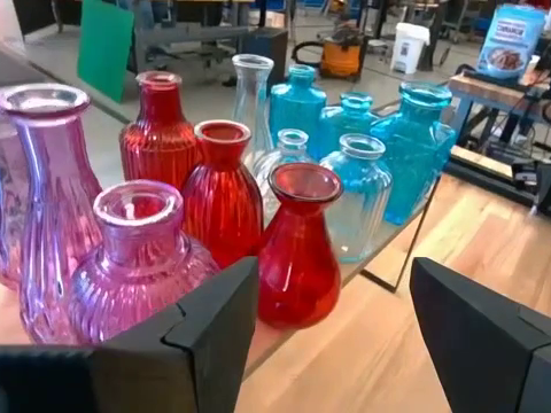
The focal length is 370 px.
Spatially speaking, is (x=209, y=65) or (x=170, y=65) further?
(x=209, y=65)

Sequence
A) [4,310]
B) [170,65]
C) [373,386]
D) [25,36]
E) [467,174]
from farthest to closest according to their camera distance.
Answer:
[25,36] → [170,65] → [467,174] → [373,386] → [4,310]

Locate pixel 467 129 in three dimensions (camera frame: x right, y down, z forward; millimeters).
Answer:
(1098, -442, 2032)

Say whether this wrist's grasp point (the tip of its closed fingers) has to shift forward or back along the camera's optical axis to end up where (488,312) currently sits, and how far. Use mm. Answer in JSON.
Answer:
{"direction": "back", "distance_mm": 40}

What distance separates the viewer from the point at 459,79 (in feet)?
5.512

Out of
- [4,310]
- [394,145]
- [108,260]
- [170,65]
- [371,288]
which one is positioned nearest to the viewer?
[108,260]

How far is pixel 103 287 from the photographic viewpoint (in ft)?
0.497

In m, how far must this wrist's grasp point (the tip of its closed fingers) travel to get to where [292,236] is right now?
0.113

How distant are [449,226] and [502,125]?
251.7cm

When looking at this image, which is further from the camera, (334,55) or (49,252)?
(334,55)

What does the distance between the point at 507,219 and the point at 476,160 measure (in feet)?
0.874

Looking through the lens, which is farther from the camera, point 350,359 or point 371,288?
point 371,288

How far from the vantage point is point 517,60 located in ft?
5.454

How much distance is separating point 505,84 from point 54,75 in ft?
11.874

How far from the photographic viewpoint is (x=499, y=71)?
1.714 metres

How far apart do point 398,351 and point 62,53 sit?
15.438ft

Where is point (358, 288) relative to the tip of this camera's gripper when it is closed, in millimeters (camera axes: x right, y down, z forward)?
(92, 89, 378)

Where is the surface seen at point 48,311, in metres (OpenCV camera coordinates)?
(-0.109, 0.051, 0.188)

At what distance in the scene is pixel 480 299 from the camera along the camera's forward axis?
0.074 m

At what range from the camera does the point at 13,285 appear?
0.237 metres

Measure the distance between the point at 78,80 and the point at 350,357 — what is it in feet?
12.484

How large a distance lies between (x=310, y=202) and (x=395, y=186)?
162mm

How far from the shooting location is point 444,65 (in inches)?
220.84

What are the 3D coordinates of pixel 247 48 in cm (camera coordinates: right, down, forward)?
(-26.9, -156.2, 372.2)

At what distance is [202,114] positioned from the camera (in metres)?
3.262

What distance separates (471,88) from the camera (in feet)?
5.435

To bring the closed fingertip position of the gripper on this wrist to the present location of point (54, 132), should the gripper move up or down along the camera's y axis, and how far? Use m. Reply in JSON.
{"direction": "up", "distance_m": 0.050}
